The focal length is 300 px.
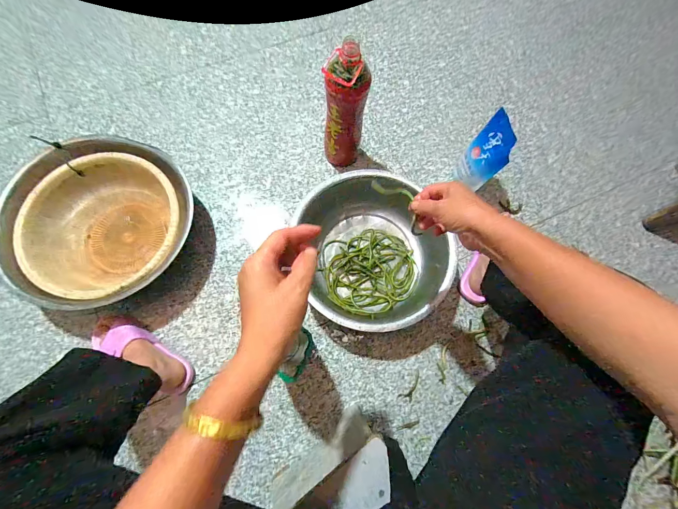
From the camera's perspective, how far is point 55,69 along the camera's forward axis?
32.90 inches

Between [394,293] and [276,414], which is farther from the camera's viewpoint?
[394,293]

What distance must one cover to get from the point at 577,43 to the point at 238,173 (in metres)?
1.12

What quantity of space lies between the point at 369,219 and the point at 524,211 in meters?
0.40

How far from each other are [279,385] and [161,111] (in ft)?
2.54

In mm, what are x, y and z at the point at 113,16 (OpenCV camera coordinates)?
(-650, -684, 877)

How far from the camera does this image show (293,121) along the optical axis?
83.5 cm

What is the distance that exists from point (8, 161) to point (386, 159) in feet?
3.16

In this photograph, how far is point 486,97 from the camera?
884mm

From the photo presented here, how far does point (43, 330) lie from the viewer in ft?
2.13

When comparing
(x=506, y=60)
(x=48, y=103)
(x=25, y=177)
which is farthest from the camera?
(x=506, y=60)

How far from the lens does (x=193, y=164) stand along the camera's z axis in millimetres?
779

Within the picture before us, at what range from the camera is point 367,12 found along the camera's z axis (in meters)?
0.95

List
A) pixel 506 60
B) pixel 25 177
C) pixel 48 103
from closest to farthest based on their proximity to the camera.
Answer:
1. pixel 25 177
2. pixel 48 103
3. pixel 506 60

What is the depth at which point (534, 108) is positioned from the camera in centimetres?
87.7

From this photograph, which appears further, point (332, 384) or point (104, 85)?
point (104, 85)

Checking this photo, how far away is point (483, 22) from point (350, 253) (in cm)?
89.2

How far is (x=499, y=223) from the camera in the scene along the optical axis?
32.2 centimetres

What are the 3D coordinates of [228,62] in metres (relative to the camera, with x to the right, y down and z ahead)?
(-0.318, -0.552, 0.878)

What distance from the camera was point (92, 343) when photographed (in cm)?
63.7

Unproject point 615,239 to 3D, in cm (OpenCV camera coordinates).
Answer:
(69.2, -3.8, 76.3)

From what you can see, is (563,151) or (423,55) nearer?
(563,151)

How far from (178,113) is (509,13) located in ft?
3.55
